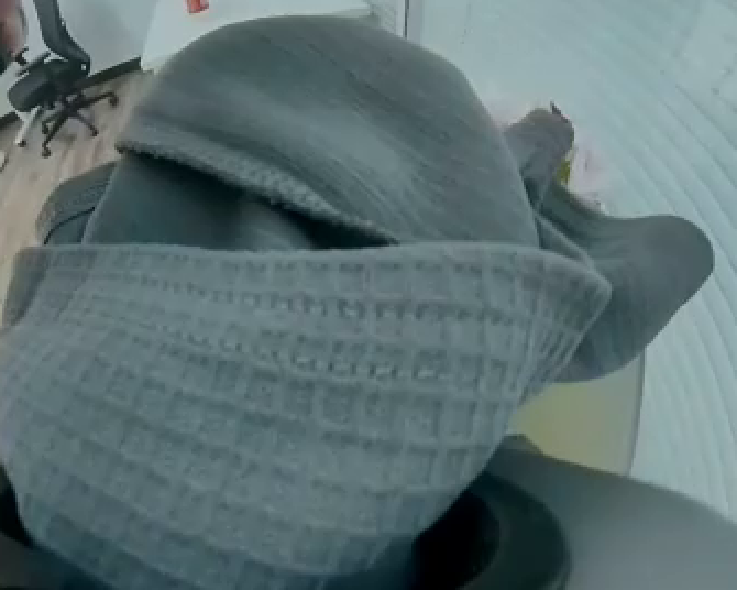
Give me the depth of point column 320, row 14. In m, please.
The depth is 0.67 metres.
What's the depth of point column 106, row 148 in this frame in m?
I'd estimate 1.45 metres.
Which is the more distant of point column 111, row 60 and point column 42, row 183?
Point column 111, row 60 is more distant.
What's the z-distance of point column 12, row 252 from the camera in m?
Point column 12, row 252 sits about 1.09 metres away.
how far is point column 106, row 148 from point column 47, row 168 in real life
In m, please.
I'd say 0.48 metres.
